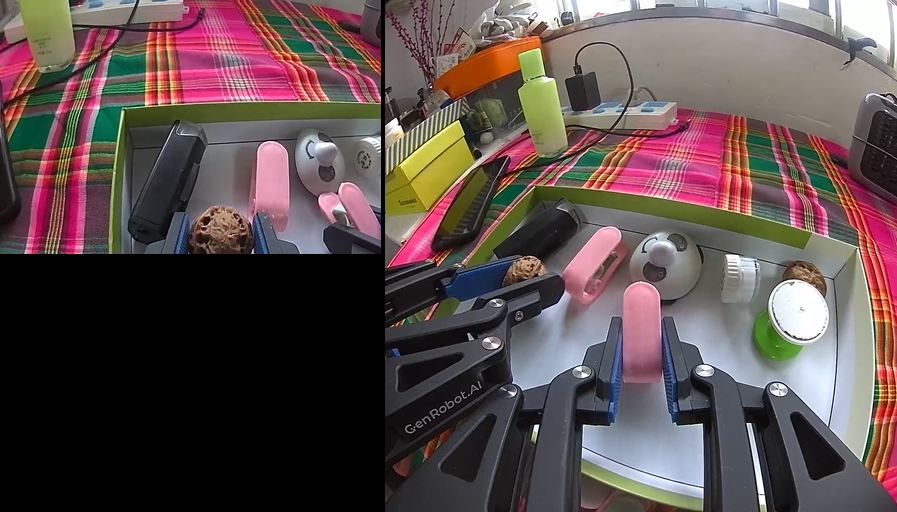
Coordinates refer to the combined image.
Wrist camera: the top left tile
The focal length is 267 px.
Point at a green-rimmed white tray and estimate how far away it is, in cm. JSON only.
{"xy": [264, 110], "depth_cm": 15.8}
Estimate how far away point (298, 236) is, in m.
0.14
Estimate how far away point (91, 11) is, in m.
0.26
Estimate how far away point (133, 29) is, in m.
0.26
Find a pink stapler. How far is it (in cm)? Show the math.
Position in the image: (271, 179)
Edge pixels: (250, 184), (290, 187)
Apparent size = sqrt((290 - 250)^2 + (187 - 184)^2) = 40 px
True size: about 2.0 cm
Depth = focal length * true size / apparent size = 267 * 2.0 / 40 = 13.3 cm
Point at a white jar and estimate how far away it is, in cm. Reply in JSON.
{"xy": [374, 155], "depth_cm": 15.4}
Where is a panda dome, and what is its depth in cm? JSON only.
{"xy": [320, 157], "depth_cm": 14.8}
